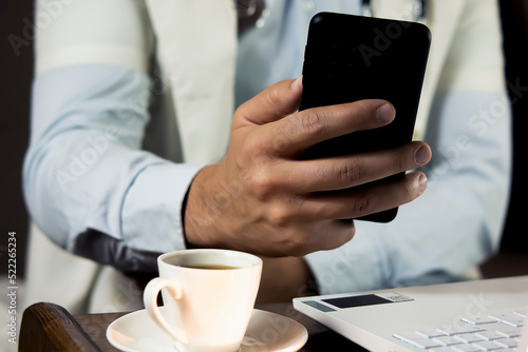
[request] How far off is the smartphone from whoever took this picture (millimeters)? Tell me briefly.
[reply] The smartphone sits about 552 millimetres away.
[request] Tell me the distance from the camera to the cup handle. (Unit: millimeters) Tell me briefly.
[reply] Approximately 455 millimetres.
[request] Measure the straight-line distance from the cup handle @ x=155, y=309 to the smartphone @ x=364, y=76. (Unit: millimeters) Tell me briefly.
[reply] The distance is about 227 millimetres.
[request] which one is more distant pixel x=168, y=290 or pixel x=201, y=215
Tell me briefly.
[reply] Pixel x=201, y=215 is farther.
